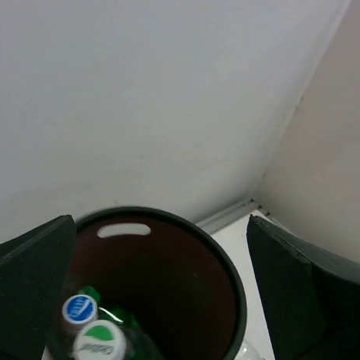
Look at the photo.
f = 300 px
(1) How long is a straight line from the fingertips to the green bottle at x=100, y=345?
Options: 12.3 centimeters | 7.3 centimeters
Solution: 12.3 centimeters
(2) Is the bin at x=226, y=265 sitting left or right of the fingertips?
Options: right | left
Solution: right
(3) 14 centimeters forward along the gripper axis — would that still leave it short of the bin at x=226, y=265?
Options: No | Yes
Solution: No
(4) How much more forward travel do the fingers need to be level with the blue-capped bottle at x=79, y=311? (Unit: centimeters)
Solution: 0.7 centimeters
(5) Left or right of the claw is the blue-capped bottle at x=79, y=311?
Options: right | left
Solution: left
